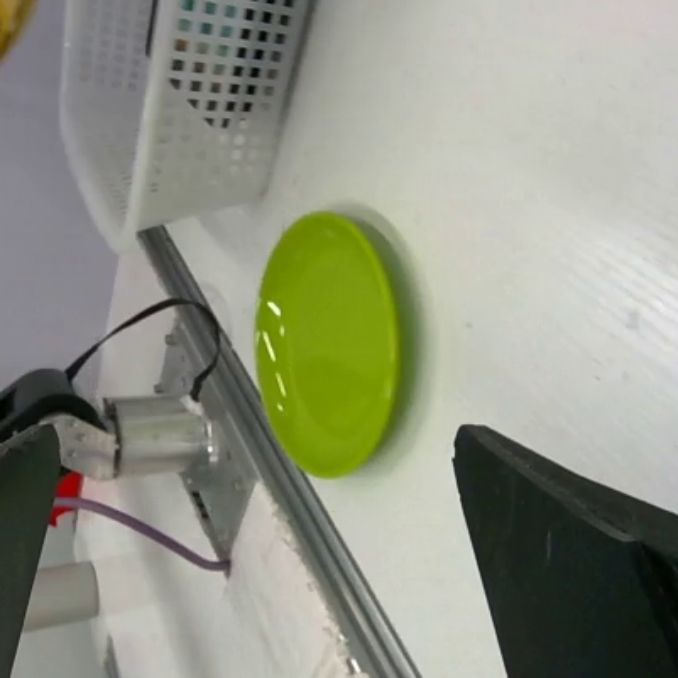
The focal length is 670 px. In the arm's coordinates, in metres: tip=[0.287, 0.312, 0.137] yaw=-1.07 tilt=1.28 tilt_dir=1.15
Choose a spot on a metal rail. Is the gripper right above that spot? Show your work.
Metal rail: at (376, 646)
Going straight down, the gripper lands at: (666, 411)
Gap right in the image ≈ -0.164 m
Gap up in the image ≈ -0.138 m
Image right, in the arm's axes = (cos(yaw), sin(yaw)) = (cos(-1.07), sin(-1.07)) = (0.480, -0.877)
Image up, in the arm's axes = (-sin(yaw), cos(yaw)) = (0.877, 0.480)
Move = gap right * image right + gap up * image up = -0.164 * (0.480, -0.877) + (-0.138) * (0.877, 0.480) = (-0.200, 0.078) m
Goal = tip + move = (0.287, 0.312) + (-0.200, 0.078) = (0.087, 0.390) m
Distance to move = sqrt((-0.200)^2 + 0.078^2) = 0.215 m
Lined up (within 0.02 m)? 0.215 >= 0.02, so no
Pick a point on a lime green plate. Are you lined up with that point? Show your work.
Lime green plate: at (327, 305)
Going straight down, the gripper lands at: (666, 411)
Gap right in the image ≈ -0.192 m
Gap up in the image ≈ 0.049 m
Image right, in the arm's axes = (cos(yaw), sin(yaw)) = (cos(-1.07), sin(-1.07)) = (0.480, -0.877)
Image up, in the arm's axes = (-sin(yaw), cos(yaw)) = (0.877, 0.480)
Move = gap right * image right + gap up * image up = -0.192 * (0.480, -0.877) + 0.049 * (0.877, 0.480) = (-0.049, 0.192) m
Goal = tip + move = (0.287, 0.312) + (-0.049, 0.192) = (0.238, 0.504) m
Distance to move = sqrt((-0.049)^2 + 0.192^2) = 0.198 m
Lined up (within 0.02 m)? 0.198 >= 0.02, so no
